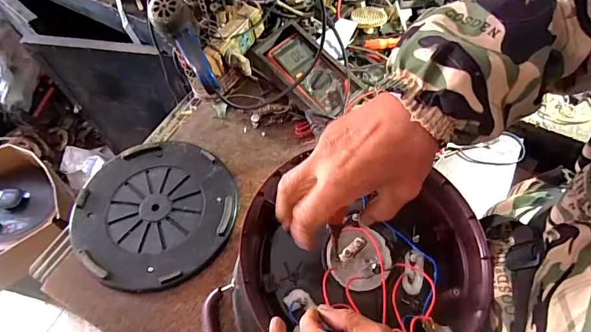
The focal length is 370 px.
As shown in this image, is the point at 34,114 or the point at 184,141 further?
the point at 34,114

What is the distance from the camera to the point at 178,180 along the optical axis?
2.124ft

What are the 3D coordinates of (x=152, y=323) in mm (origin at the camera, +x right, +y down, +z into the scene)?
(-202, 225, 537)

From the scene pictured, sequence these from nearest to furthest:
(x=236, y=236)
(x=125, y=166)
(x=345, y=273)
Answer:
(x=345, y=273) → (x=236, y=236) → (x=125, y=166)

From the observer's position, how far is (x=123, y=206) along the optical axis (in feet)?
2.038

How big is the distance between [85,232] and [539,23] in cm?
64.6

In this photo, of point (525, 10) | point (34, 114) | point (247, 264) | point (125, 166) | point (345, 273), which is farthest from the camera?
point (34, 114)

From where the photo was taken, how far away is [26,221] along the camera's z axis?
1.185m

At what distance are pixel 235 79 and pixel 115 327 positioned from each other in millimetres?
479

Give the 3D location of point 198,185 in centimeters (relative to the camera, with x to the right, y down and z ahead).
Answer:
(-16.4, 3.3, 63.8)

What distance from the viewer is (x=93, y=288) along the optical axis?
559 millimetres

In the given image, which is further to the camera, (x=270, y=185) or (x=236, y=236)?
(x=236, y=236)

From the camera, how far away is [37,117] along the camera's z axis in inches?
61.59

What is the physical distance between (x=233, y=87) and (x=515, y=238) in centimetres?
56.9

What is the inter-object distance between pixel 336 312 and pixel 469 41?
0.828 feet

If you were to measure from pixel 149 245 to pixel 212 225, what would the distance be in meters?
0.100

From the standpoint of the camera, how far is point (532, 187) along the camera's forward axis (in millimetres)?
491

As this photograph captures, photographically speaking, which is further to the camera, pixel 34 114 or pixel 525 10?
pixel 34 114

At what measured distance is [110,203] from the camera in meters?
0.626

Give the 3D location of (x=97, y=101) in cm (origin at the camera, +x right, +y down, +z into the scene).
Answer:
(-57.0, -18.7, 109.6)

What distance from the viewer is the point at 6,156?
1224 mm

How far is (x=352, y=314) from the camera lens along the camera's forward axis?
1.096ft

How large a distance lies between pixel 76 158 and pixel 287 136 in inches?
47.56
